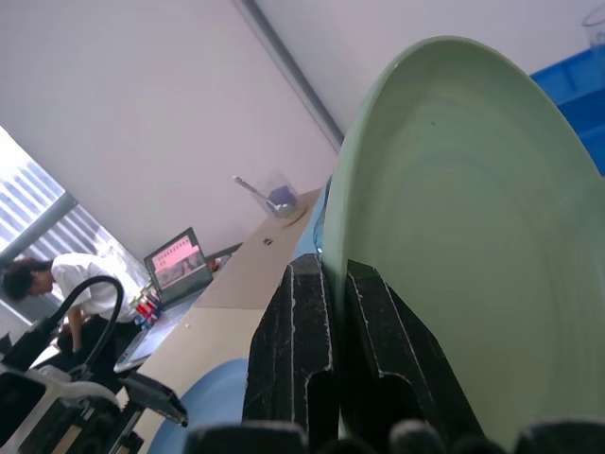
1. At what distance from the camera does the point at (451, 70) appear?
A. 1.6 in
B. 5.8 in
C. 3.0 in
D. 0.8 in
B. 5.8 in
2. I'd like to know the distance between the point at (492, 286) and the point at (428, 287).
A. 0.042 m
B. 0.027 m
A. 0.042 m
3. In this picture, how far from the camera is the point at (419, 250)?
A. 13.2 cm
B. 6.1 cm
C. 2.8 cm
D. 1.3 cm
A. 13.2 cm
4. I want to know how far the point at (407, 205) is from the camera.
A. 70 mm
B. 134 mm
B. 134 mm
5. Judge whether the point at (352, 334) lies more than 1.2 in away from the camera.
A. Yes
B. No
A. Yes
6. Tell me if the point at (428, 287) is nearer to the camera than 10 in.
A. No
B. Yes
B. Yes
